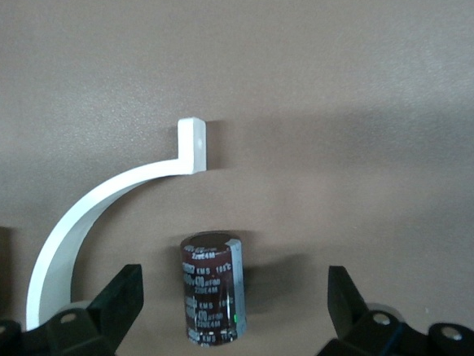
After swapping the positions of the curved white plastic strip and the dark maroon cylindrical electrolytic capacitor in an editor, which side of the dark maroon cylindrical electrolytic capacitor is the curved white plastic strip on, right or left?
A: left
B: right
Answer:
B
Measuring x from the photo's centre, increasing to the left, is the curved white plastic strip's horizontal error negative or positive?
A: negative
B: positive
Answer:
B
